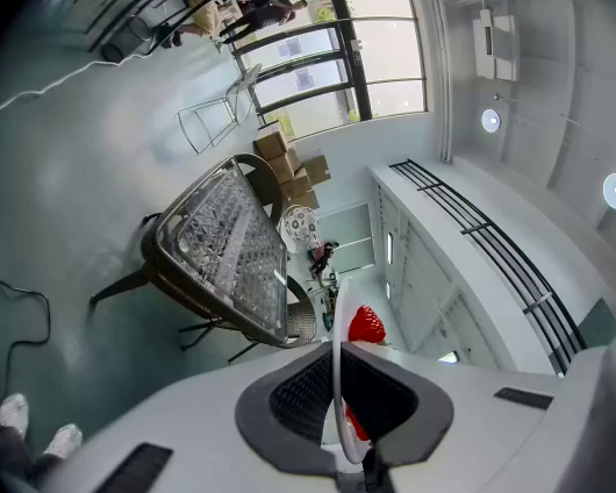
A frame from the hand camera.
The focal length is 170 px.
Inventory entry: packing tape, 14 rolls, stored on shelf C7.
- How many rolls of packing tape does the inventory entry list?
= 14 rolls
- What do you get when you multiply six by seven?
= Six times seven is 42.
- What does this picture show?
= A tilted wide-angle view of a large indoor room with a dark-framed table, chairs, stacked boxes and big windows, with a gripper and something red in the foreground.
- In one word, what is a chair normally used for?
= Sitting
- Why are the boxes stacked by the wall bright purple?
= They aren't purple; they're brown.
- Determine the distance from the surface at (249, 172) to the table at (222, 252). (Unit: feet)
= 2.8
